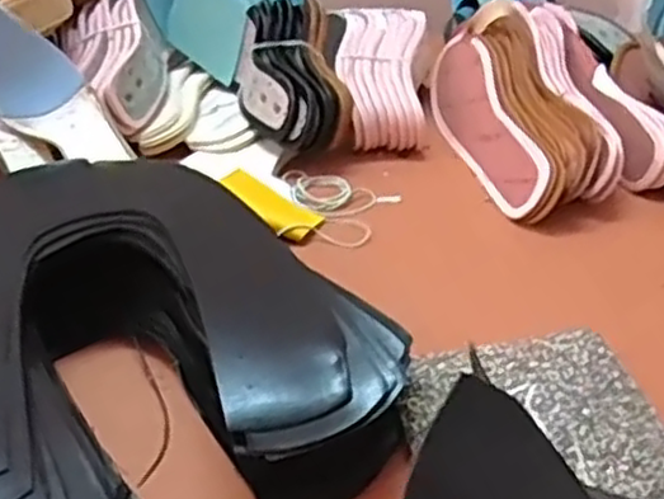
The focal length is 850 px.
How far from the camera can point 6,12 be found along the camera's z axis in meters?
0.63

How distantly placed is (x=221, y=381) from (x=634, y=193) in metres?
0.39

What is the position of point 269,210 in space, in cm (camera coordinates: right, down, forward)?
(-4.5, -2.9, 61.9)

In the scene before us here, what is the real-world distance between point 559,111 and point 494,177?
0.228ft

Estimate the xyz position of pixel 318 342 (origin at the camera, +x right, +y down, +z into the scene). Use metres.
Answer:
(-0.007, 0.045, 0.417)

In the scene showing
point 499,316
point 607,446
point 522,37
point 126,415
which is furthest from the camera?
point 522,37

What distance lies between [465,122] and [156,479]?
1.352 feet

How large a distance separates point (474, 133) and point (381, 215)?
11.6 cm

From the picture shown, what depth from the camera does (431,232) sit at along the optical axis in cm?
61.6

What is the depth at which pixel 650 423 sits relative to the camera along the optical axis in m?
0.44

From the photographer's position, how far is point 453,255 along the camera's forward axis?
0.61 metres

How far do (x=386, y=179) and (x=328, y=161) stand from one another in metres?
0.06

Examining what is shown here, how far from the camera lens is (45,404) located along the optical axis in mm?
380

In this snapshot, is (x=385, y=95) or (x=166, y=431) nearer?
(x=166, y=431)

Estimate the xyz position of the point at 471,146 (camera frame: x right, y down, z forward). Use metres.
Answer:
(0.113, -0.083, 0.692)

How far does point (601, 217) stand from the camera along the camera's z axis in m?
0.63

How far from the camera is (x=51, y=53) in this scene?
0.66 meters

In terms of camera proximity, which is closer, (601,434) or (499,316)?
(601,434)

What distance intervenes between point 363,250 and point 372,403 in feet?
0.72

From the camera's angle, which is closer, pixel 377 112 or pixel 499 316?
pixel 499 316

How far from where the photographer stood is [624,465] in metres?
0.41

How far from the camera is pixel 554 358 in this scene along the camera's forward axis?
46.1 cm

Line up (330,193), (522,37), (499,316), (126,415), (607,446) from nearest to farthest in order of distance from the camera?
(607,446), (126,415), (499,316), (330,193), (522,37)
